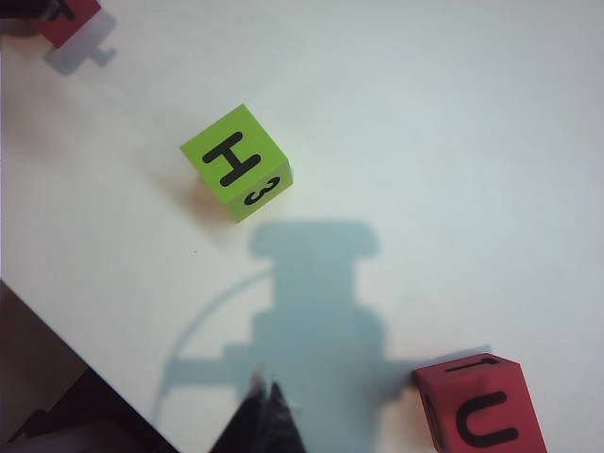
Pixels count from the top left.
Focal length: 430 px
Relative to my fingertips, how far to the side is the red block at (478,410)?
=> For the red block at (478,410): 0.101 m right.
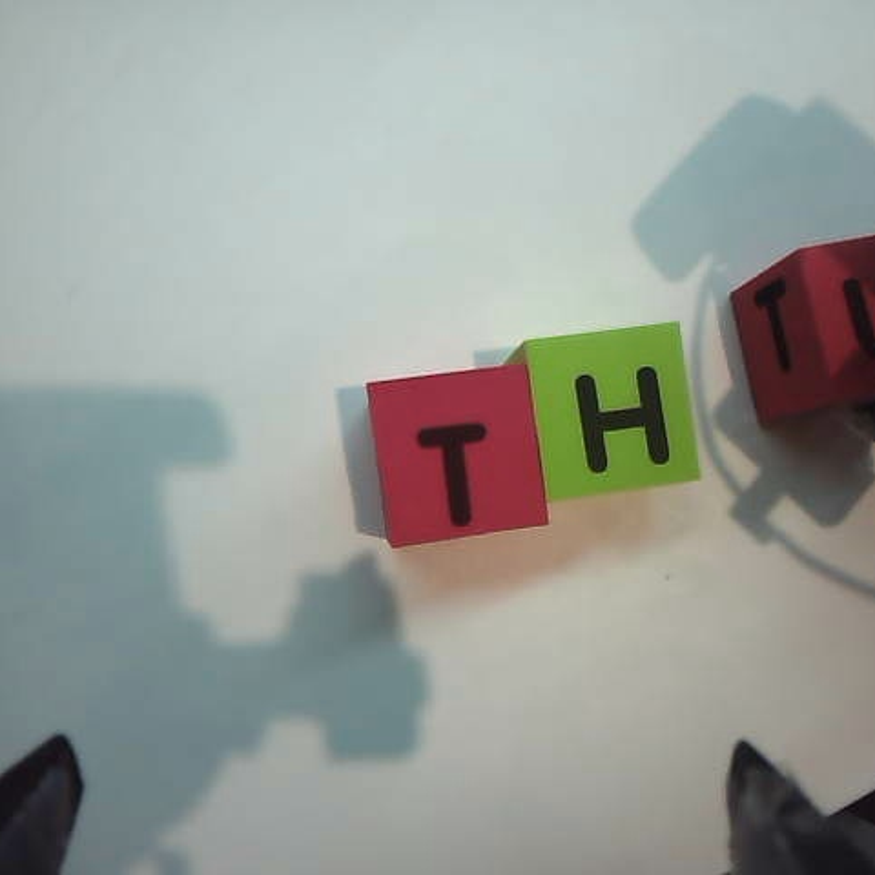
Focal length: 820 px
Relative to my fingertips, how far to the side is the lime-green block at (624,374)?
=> For the lime-green block at (624,374): 0.053 m right.
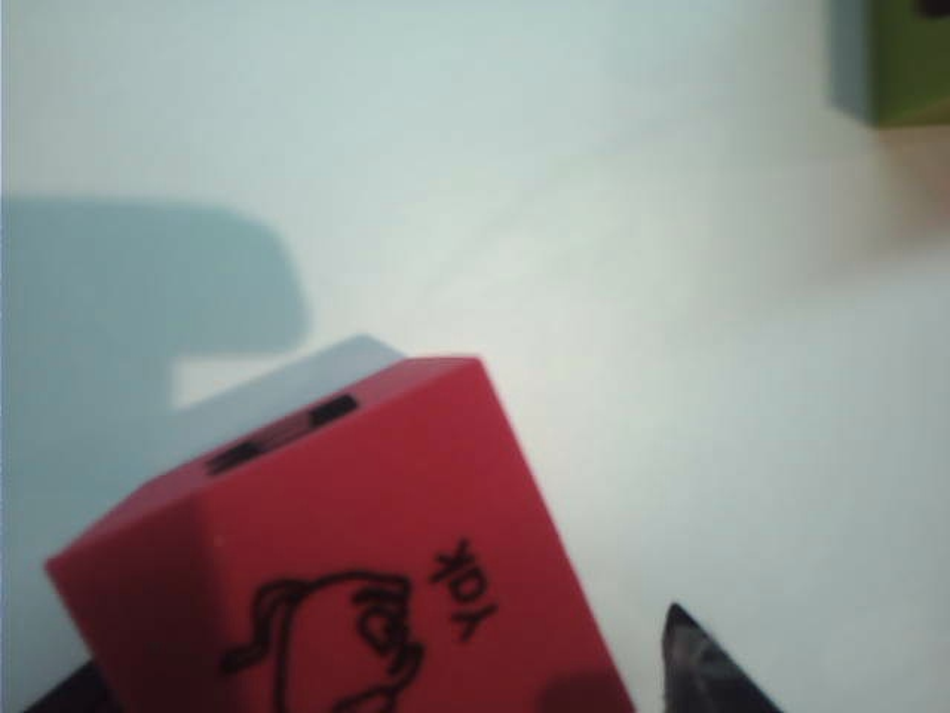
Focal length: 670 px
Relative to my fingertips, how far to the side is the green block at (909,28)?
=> For the green block at (909,28): 0.091 m right.
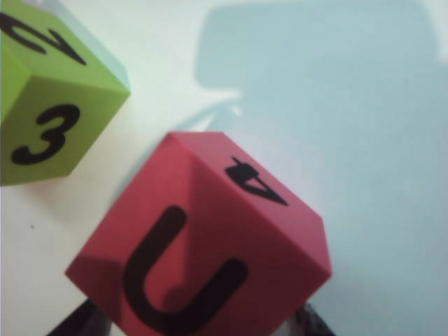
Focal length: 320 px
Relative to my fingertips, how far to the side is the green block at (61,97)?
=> For the green block at (61,97): 0.048 m left.
